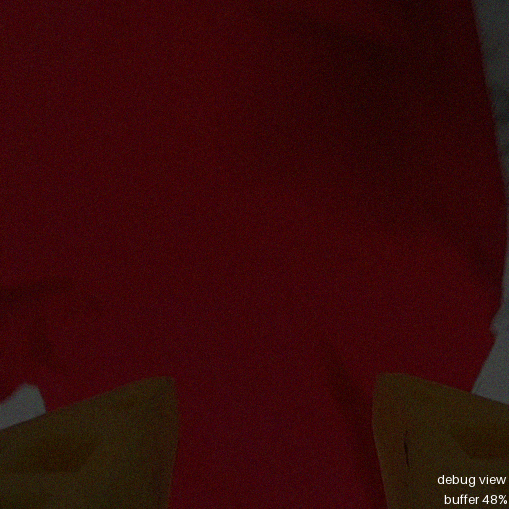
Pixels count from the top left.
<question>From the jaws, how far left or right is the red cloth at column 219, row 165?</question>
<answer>Left 2.1 centimeters.</answer>
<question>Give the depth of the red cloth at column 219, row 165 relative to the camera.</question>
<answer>Approximately 19.5 centimeters.</answer>
